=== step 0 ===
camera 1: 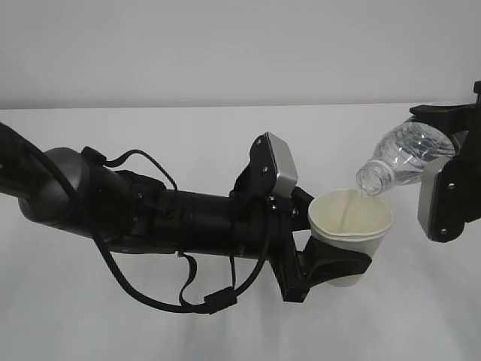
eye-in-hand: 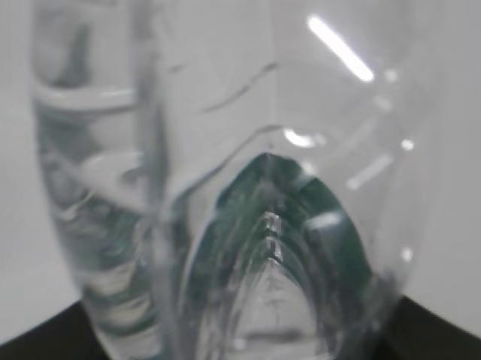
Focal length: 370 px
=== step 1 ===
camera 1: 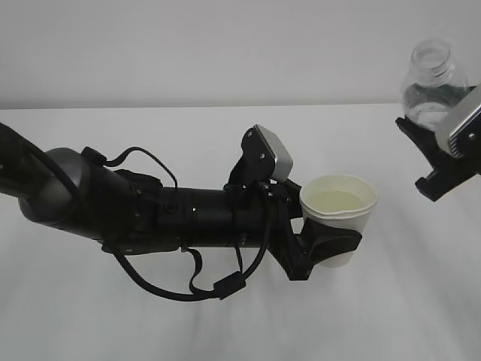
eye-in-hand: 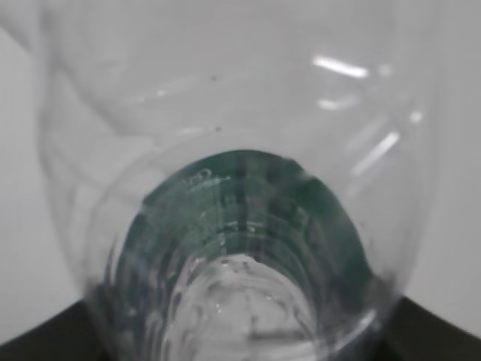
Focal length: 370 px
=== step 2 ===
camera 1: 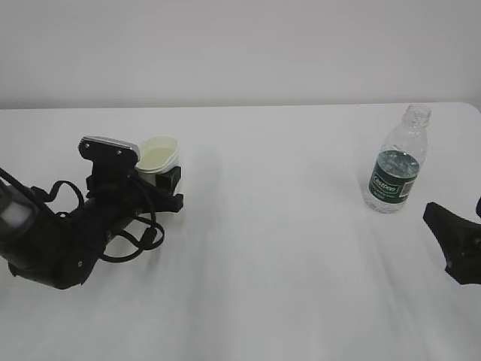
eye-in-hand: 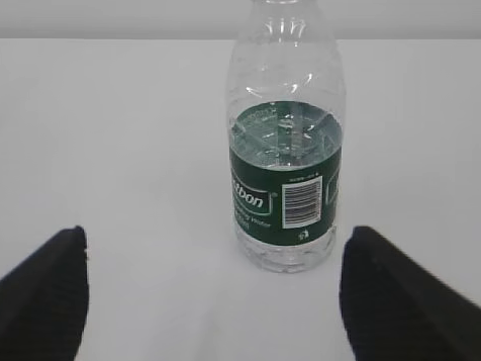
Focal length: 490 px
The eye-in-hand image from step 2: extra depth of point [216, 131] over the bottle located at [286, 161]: 17.1 centimetres
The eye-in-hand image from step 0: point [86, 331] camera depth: 6.7 centimetres
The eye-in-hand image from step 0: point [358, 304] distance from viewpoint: 7.6 centimetres
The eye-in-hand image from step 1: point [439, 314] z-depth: 44.5 centimetres
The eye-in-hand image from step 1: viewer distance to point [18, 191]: 35.8 centimetres
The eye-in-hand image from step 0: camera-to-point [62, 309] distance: 32.5 centimetres
